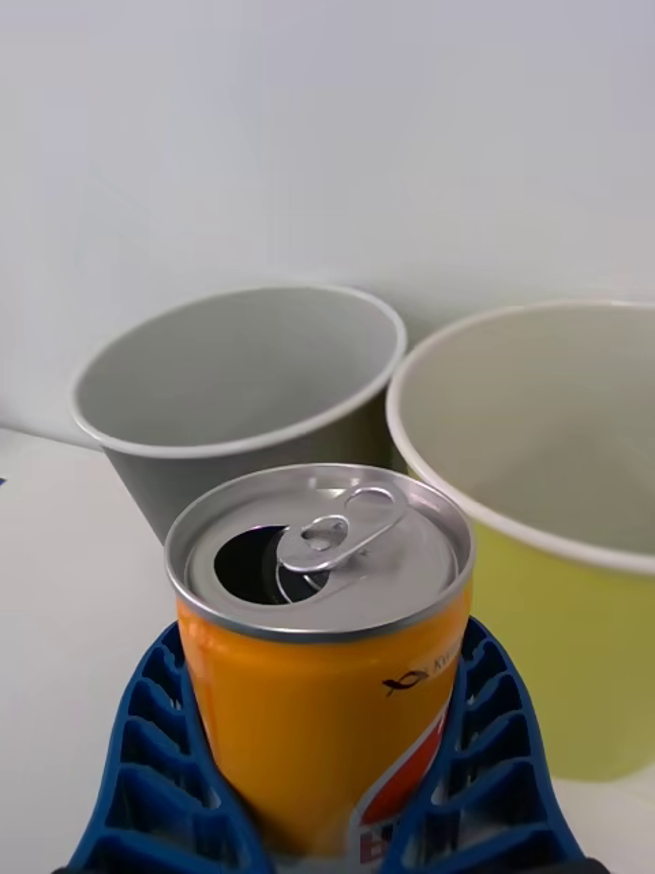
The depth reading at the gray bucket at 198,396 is 421 mm.
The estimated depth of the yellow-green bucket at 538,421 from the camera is 361 mm.
